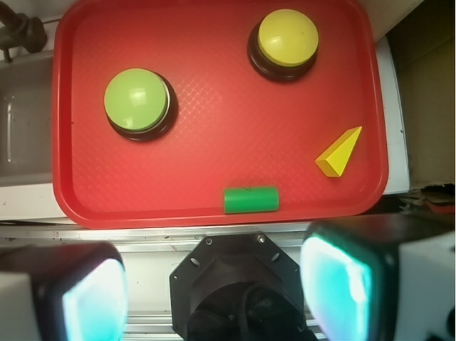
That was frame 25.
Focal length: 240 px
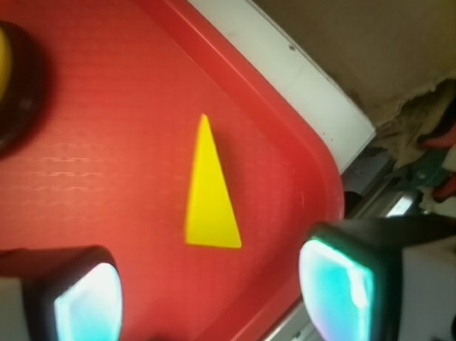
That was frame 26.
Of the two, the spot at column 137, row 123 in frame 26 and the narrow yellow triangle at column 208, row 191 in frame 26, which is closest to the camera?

The narrow yellow triangle at column 208, row 191 in frame 26.

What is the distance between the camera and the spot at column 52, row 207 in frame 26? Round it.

0.12 m.

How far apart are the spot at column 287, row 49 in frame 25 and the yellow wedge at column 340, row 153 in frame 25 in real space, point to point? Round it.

0.13 m.

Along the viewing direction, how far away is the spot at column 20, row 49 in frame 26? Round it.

0.11 m.

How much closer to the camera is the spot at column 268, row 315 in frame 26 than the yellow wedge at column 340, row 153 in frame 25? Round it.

0.14 m.

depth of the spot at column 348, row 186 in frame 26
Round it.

0.16 m.

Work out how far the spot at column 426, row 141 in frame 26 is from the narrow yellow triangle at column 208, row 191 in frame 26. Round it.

0.13 m.

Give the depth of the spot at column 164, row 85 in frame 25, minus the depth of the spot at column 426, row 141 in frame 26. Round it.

0.13 m.

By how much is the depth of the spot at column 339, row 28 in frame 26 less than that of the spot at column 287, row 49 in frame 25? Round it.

0.11 m.

